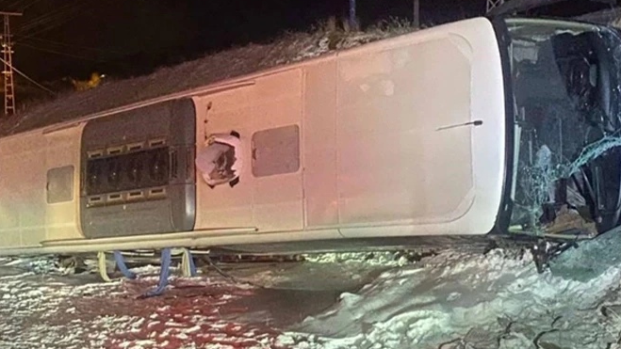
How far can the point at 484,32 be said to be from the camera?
5.91 meters

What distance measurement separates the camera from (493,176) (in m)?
5.68

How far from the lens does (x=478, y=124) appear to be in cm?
578

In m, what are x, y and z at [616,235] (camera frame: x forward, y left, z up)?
(6.87, -2.67, -0.53)

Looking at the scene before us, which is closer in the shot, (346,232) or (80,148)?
(346,232)

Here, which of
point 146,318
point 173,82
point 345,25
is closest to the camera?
point 146,318

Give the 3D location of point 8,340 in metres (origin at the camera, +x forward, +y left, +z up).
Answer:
(8.13, 2.91, -1.61)

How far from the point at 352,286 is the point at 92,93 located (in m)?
21.0

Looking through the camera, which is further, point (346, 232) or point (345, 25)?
point (345, 25)

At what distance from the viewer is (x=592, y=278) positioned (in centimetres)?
647

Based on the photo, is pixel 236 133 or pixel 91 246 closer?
pixel 236 133

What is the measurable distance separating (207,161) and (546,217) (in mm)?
3263

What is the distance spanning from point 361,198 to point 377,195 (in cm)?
17

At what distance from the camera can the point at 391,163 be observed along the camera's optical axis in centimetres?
633

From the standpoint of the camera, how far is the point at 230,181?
769 centimetres

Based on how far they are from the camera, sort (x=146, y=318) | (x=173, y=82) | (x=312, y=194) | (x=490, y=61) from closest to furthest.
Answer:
1. (x=490, y=61)
2. (x=312, y=194)
3. (x=146, y=318)
4. (x=173, y=82)

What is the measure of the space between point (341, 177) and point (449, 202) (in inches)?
43.5

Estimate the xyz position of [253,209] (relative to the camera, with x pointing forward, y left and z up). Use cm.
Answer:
(745, 51, -32)

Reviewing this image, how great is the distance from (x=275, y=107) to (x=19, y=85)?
41.1 metres

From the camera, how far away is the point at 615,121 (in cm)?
650

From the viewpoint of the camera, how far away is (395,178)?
6.29 metres

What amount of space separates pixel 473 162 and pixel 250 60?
52.8 ft

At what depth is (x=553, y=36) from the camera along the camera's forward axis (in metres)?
6.56
